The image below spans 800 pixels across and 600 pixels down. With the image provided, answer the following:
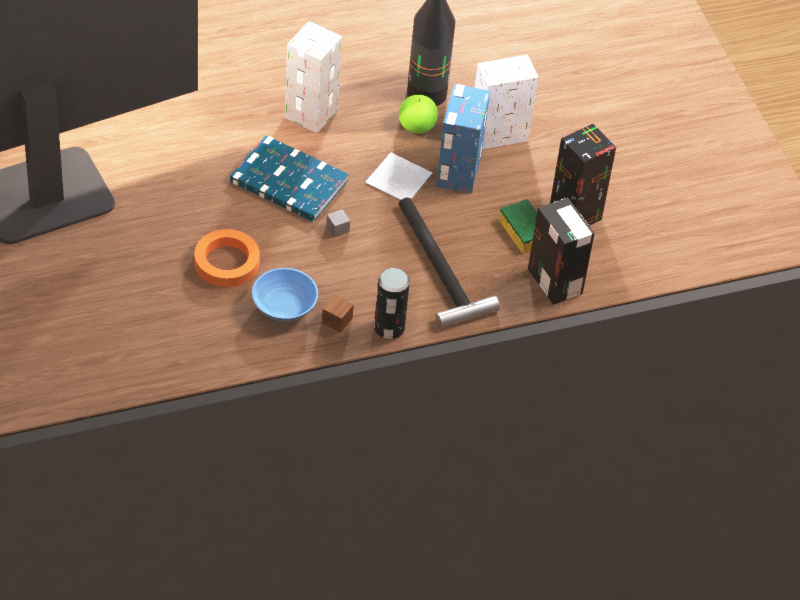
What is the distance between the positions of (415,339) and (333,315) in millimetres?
147

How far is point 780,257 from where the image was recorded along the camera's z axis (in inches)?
158.76

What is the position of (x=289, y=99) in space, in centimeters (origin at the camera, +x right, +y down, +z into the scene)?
(-20.2, -36.7, 412.9)

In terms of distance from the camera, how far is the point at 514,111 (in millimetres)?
4100

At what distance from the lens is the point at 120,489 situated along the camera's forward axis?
3469 mm

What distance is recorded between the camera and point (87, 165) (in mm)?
4051

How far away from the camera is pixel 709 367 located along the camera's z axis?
372.9 cm

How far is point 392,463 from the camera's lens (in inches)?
143.74

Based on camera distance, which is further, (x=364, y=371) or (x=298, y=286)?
(x=298, y=286)

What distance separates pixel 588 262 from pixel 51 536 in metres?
1.037

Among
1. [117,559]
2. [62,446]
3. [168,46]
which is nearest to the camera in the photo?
[62,446]

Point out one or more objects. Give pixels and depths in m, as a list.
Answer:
- box (313, 76): 4.050 m
- cube (338, 223): 3.974 m

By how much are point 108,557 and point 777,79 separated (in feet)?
8.857

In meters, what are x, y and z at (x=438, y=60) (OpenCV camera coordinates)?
(0.070, -0.438, 4.123)

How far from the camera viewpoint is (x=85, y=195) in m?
4.004

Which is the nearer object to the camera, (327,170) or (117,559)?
(117,559)

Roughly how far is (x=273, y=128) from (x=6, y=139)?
533mm

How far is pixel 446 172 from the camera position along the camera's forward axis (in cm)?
405.3
